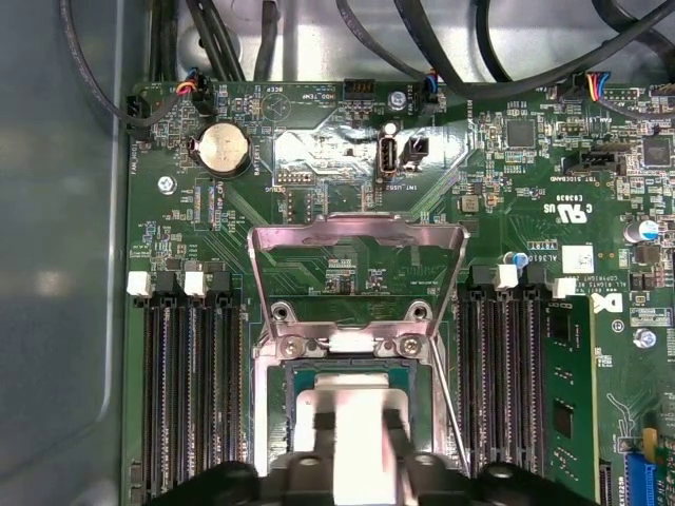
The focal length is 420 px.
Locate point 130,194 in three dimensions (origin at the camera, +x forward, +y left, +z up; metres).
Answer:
(0.170, 0.084, 0.026)

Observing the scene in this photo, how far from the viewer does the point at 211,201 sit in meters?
0.170

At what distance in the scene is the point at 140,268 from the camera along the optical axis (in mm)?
168

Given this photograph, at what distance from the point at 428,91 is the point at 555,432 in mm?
137

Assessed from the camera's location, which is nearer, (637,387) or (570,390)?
(570,390)

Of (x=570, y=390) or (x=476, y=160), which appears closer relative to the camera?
(x=570, y=390)

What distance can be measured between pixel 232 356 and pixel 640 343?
16.6cm

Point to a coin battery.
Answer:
(224, 148)

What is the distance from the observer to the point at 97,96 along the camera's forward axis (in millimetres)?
142

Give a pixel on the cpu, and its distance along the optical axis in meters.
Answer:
[353, 399], 0.157 meters

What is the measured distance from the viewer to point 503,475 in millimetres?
97

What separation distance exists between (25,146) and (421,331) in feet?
0.473

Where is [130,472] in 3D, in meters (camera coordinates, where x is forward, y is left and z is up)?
(0.162, 0.080, -0.084)

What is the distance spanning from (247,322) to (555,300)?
11.9 cm

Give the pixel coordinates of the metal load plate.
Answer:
[358, 235]

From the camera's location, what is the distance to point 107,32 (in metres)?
0.158

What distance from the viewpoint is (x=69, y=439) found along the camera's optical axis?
0.135 metres

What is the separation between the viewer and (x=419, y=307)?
169 mm

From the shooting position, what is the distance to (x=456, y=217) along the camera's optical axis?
0.172 m
